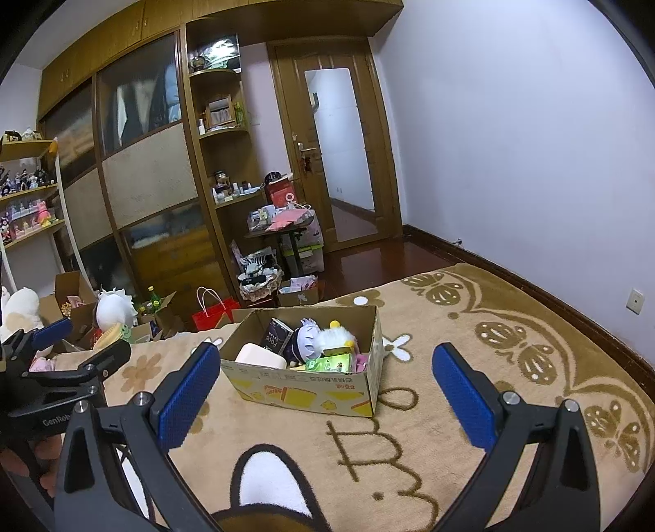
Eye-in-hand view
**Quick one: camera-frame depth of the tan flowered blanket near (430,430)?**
10.9 inches.

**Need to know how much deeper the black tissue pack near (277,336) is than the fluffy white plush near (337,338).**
2.7 inches.

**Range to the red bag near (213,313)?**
41.1 inches.

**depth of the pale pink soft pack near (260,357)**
14.7 inches.

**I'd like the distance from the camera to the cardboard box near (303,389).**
12.8 inches.

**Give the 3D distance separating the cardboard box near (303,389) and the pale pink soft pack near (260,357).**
3.6 inches.

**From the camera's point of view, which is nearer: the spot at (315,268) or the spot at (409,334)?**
The spot at (409,334).

